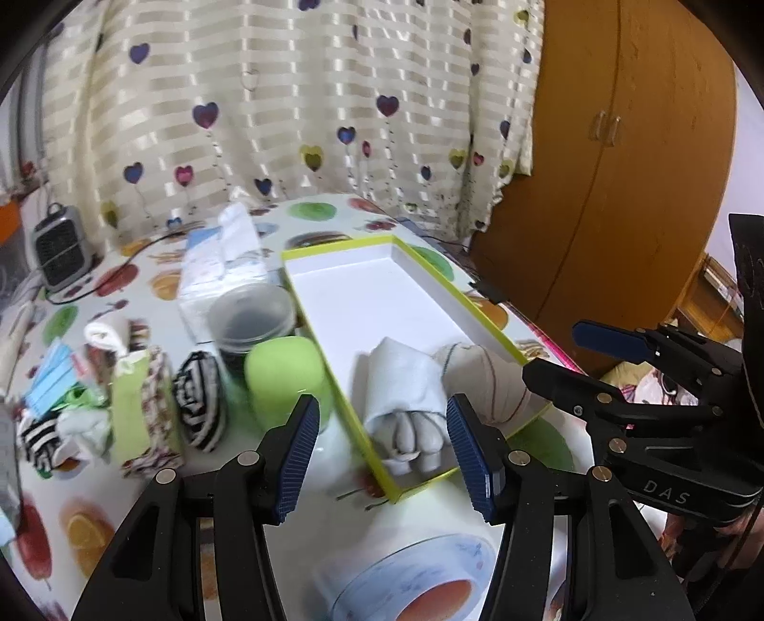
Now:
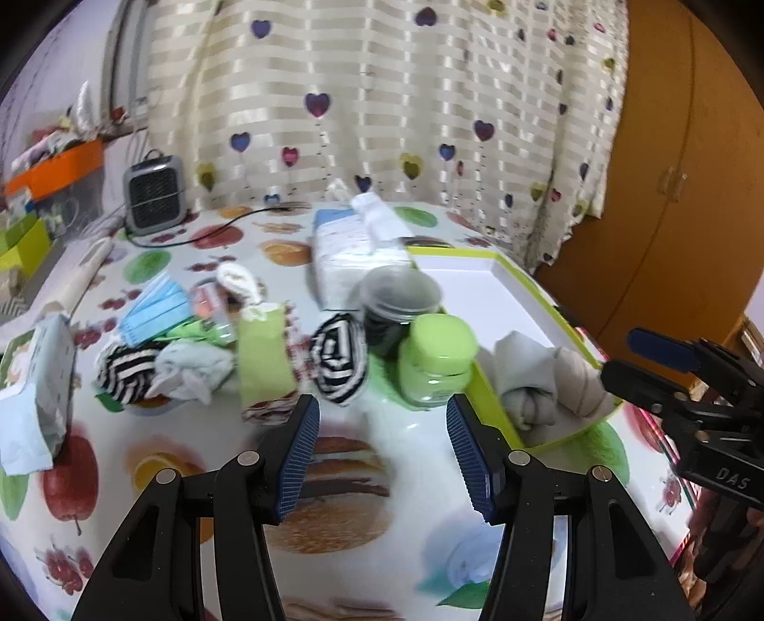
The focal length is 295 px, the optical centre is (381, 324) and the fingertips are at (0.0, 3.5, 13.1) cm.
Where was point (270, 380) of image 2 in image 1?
[133, 438]
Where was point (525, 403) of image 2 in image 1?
[399, 430]
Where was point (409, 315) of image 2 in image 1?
[250, 345]
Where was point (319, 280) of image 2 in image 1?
[183, 315]
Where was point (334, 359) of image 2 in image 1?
[193, 403]
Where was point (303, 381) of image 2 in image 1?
[156, 436]
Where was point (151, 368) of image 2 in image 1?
[55, 436]
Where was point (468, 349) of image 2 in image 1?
[312, 375]
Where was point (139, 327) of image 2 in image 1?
[39, 400]
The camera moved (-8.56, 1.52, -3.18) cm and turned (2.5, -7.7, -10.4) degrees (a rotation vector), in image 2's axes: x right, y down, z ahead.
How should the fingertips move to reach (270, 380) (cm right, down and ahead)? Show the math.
Same point in image 1: (133, 438)
Lens distortion: too large to triangulate
Depth ≈ 18.5 cm
Right of the camera ≈ -7.4 cm
Down from the camera ≈ 3.8 cm
From the fingertips = (right, down, depth) − fingertips = (-7.4, 3.8, 18.5) − (0.0, 3.5, 13.1) = (-7.4, 0.3, 5.4) cm
Would the fingertips close on that exact spot? no
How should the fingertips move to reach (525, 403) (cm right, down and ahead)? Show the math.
Same point in image 1: (399, 430)
Lens distortion: too large to triangulate
Depth ≈ 19.0 cm
Right of the camera ≈ 10.5 cm
Down from the camera ≈ 5.7 cm
From the fingertips = (right, down, depth) − fingertips = (10.5, 5.7, 19.0) − (0.0, 3.5, 13.1) = (10.5, 2.2, 5.9) cm
Would the fingertips close on that exact spot? no
